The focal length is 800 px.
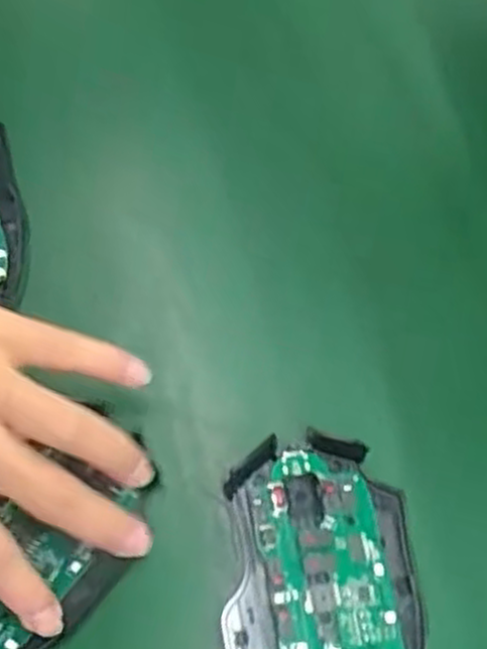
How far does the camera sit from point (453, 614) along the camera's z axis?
345 mm

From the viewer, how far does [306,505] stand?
31.5 cm

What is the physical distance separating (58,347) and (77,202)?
3.727 feet

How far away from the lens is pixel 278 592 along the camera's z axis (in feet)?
0.97

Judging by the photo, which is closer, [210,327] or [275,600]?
[275,600]

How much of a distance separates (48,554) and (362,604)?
120 mm

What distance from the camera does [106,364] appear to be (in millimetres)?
284

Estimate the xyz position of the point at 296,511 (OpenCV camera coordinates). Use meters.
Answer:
(0.021, 0.074, 0.315)

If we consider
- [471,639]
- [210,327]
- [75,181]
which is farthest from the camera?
[75,181]

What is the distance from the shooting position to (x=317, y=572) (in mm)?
300

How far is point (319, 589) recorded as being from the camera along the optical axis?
0.976 ft

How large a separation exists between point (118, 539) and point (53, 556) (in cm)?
3.1

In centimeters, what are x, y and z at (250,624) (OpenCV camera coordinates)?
(0.3, 11.4, 29.9)

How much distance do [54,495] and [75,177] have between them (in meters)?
1.15

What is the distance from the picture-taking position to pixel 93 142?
4.401 feet

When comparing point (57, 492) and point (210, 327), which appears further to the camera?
point (210, 327)

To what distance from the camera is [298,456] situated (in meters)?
0.31

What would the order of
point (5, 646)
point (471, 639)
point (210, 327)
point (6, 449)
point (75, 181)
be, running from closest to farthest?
point (6, 449) < point (5, 646) < point (471, 639) < point (210, 327) < point (75, 181)

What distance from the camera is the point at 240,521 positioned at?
31.4 centimetres

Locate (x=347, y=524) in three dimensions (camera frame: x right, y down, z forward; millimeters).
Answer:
(39, 77, 306)

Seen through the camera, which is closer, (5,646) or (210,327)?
(5,646)

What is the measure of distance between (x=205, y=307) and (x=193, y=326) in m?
0.04

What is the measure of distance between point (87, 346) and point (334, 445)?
0.10 metres
